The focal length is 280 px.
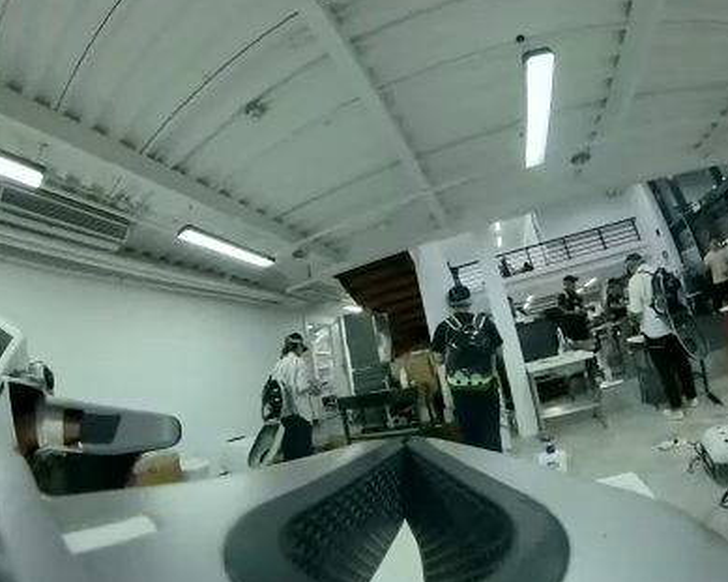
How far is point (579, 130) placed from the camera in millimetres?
2073

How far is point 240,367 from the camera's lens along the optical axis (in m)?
4.296

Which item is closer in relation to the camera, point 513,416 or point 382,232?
point 513,416

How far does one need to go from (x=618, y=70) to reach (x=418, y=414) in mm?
3820

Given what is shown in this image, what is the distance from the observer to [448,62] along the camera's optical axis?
5.042 ft

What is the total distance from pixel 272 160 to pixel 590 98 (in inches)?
109.99

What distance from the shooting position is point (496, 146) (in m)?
2.367

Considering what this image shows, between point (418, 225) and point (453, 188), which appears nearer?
point (453, 188)

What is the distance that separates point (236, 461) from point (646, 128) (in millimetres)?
6155

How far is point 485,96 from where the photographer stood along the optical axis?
5.919 ft

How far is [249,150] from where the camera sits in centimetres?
213.9

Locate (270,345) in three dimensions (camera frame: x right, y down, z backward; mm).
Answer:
(-1681, 955, -4974)

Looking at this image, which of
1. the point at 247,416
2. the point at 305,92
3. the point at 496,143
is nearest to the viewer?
the point at 305,92

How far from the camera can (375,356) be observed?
12.959ft

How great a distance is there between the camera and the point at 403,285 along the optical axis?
4.765m

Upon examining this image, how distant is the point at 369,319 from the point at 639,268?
11.041 ft

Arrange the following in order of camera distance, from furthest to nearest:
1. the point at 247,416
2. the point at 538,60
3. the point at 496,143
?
the point at 247,416
the point at 496,143
the point at 538,60

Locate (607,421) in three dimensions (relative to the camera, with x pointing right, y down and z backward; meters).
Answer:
(2.472, 1.367, -2.112)

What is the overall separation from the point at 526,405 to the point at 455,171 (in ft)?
8.656

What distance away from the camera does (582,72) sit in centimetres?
146.4

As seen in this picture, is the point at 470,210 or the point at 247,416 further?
the point at 247,416

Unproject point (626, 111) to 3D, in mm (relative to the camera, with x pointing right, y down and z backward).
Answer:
(2138, -1572, -1553)

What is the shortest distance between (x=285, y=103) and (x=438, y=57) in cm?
106.8
